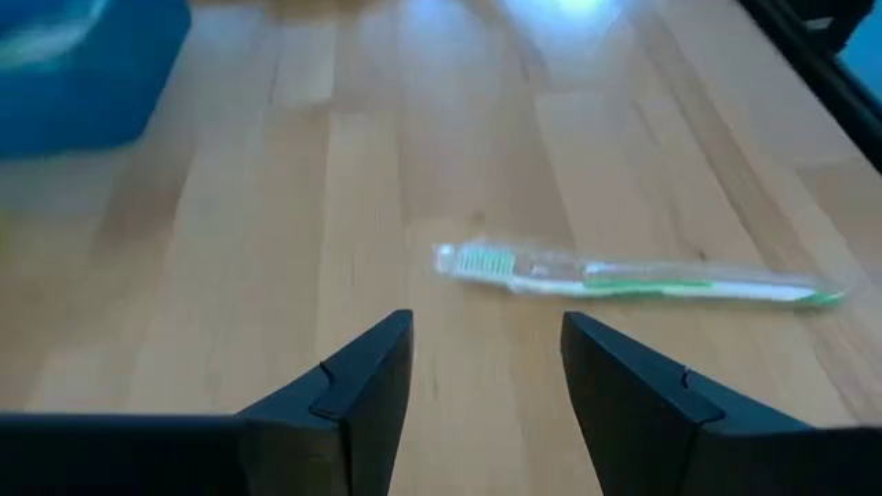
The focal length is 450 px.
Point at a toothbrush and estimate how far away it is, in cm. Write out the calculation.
Position in the image: (528, 270)
Endpoints: (436, 261), (840, 300)
Apparent span = √((840 - 436)² + (300 - 261)²) = 406 px
True span ≈ 20.2 cm
Distance = focal length × true span / apparent span = 450 × 20.2 / 406 = 22.4 cm
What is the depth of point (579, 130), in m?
0.291
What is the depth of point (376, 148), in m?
0.295
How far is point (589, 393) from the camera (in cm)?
8.9
